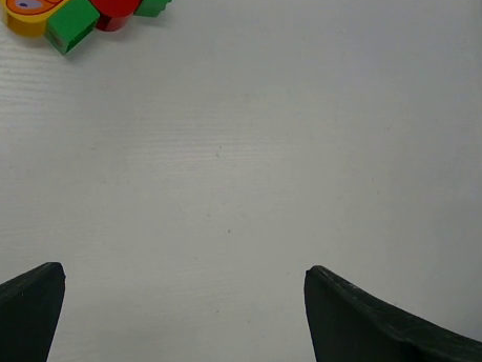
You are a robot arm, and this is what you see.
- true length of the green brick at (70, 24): 4 cm
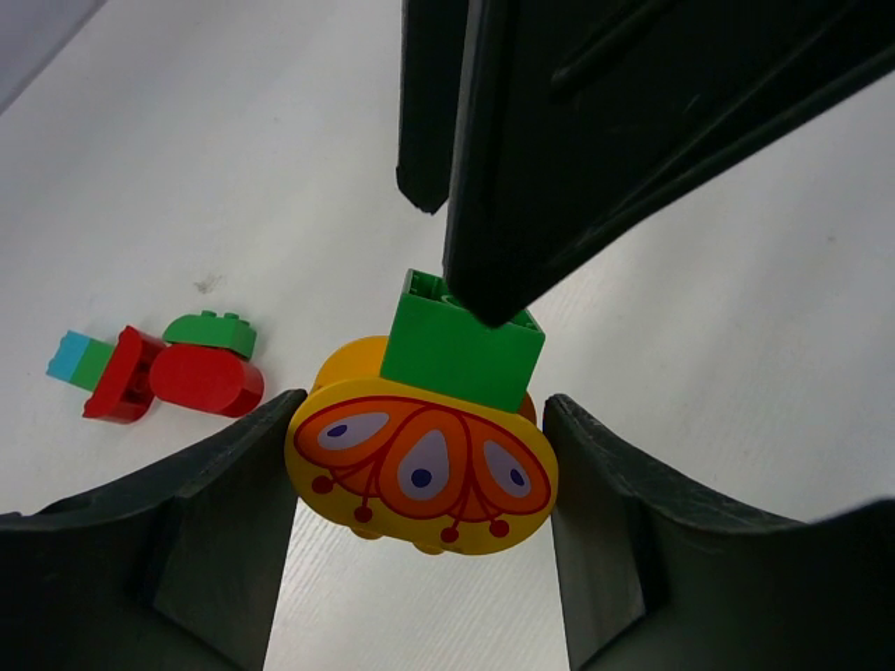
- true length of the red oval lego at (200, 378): 7 cm
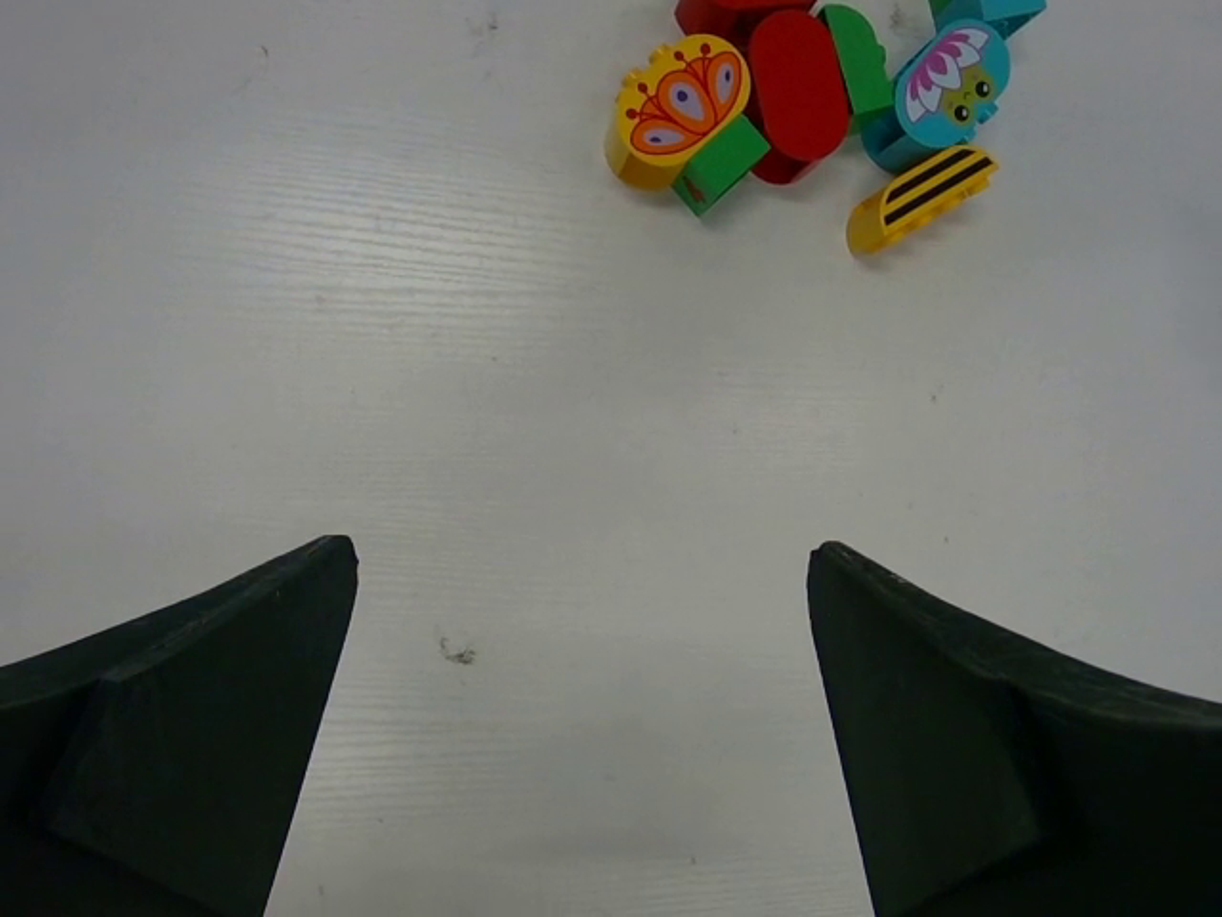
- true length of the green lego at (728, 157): 4 cm
